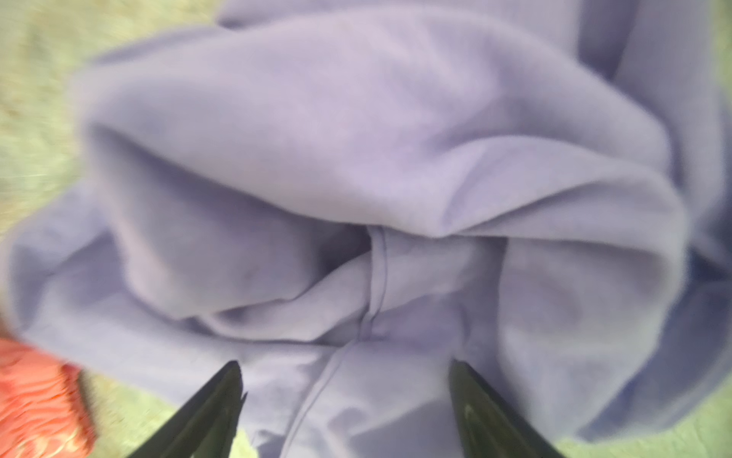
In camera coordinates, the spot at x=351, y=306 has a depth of 10.0 cm.
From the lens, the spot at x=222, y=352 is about 10.5 cm away.
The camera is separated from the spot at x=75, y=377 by 17.1 cm.
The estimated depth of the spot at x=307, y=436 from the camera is 10.7 cm.
